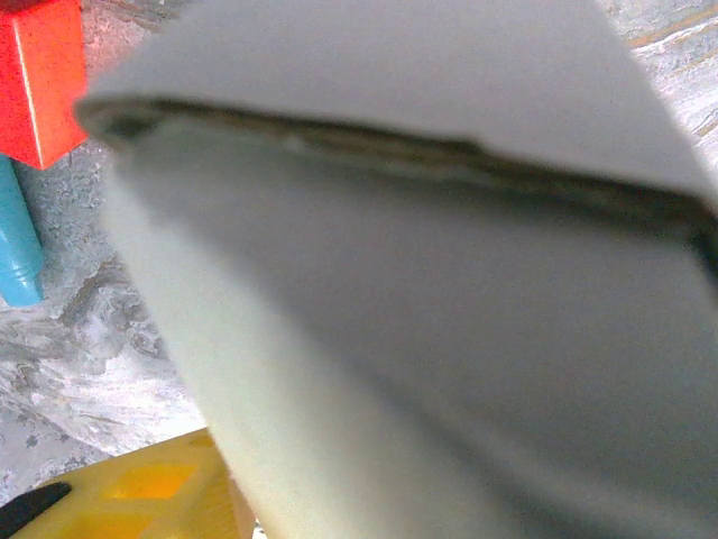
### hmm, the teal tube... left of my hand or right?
left

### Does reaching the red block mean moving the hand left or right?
left

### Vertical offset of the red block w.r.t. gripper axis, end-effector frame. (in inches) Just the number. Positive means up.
3.2

